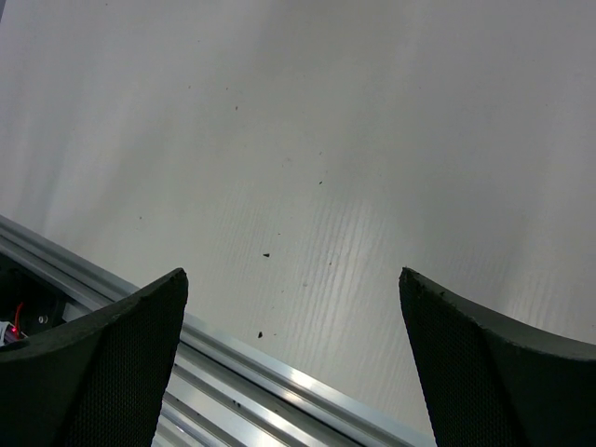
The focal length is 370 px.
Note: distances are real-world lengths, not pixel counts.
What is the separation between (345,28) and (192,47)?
0.177 m

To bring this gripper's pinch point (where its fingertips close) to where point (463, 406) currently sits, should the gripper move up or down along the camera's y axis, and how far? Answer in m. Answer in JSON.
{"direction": "down", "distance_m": 0.026}

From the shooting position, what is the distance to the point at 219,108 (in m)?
0.364

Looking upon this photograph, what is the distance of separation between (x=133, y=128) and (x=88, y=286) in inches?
7.67

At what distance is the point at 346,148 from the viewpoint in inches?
11.69

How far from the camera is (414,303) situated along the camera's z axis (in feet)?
0.419

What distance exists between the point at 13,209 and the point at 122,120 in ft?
0.809

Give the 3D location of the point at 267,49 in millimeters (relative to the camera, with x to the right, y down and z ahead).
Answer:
(-27, -166, 344)

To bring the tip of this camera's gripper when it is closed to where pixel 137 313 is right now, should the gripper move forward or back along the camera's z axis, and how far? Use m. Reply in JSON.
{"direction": "back", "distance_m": 0.047}

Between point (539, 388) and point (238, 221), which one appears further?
point (238, 221)

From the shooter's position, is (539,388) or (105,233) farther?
(105,233)

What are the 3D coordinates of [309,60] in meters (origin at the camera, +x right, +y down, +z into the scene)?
(0.012, -0.145, 0.322)

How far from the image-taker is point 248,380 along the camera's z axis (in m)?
0.319

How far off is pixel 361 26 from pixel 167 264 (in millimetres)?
289

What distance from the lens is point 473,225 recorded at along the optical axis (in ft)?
0.816

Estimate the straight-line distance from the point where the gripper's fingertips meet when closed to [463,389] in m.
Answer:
0.076

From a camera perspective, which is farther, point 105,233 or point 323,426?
point 105,233

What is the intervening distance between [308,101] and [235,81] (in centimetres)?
8.9

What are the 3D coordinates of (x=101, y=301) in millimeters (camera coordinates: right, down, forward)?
(-225, 88, 416)

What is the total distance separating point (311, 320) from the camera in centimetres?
29.6

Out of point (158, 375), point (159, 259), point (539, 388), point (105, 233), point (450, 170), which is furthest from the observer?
point (105, 233)

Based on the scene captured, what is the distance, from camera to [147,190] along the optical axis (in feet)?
1.311

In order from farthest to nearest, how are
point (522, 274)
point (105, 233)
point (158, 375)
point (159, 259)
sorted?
point (105, 233), point (159, 259), point (522, 274), point (158, 375)

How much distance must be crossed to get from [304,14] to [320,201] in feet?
0.573

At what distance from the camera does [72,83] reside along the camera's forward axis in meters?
0.489

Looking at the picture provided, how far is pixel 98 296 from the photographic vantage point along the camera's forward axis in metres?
0.419

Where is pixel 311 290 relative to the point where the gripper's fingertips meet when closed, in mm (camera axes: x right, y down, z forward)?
(14, 33, 149)
